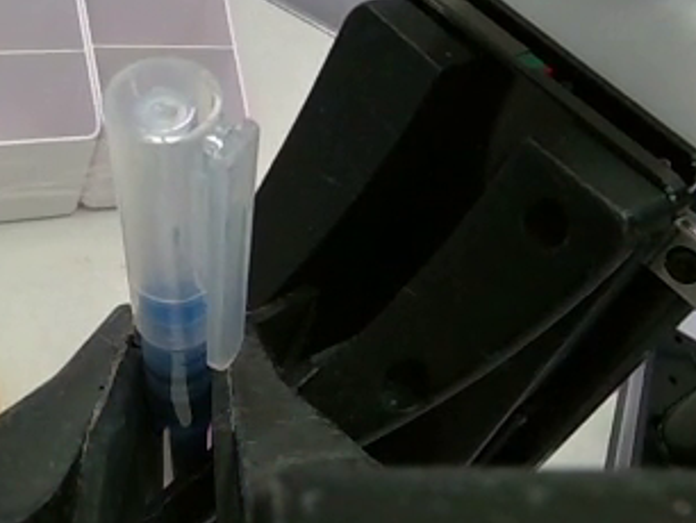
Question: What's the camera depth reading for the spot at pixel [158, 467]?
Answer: The estimated depth of the spot at pixel [158, 467] from the camera is 5.7 in.

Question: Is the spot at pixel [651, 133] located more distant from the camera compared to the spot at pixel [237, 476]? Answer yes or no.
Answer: yes

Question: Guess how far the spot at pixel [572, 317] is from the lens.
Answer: Along the camera's viewing axis, the spot at pixel [572, 317] is 5.6 in out.

